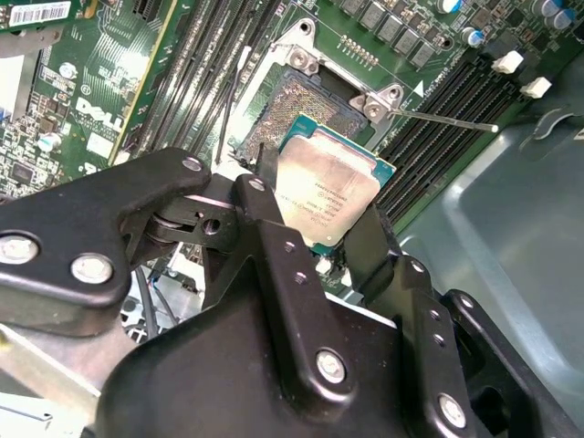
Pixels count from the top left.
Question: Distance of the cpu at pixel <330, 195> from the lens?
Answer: 146 mm

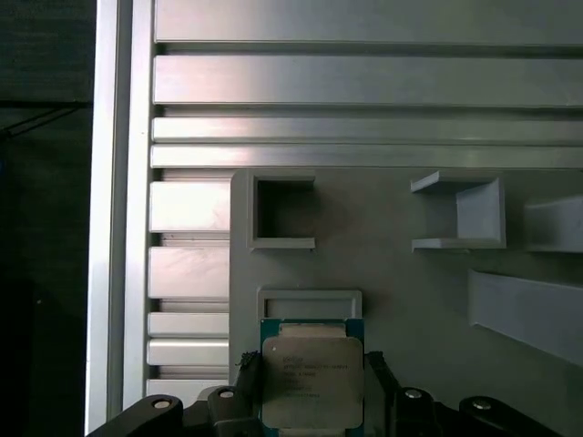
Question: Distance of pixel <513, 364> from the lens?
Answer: 211 mm

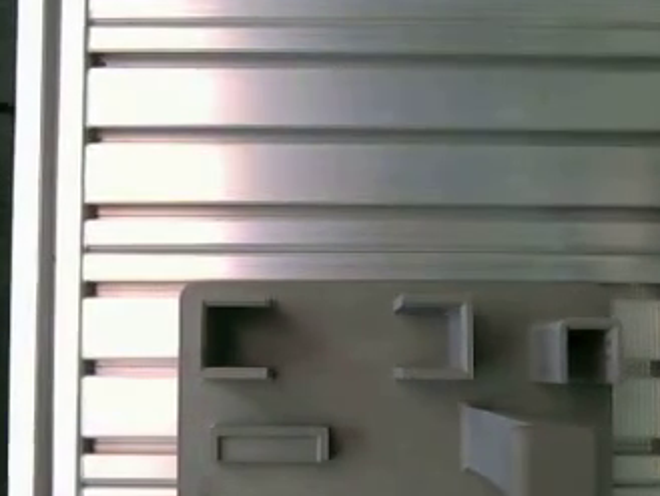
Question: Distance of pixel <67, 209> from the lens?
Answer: 411 mm

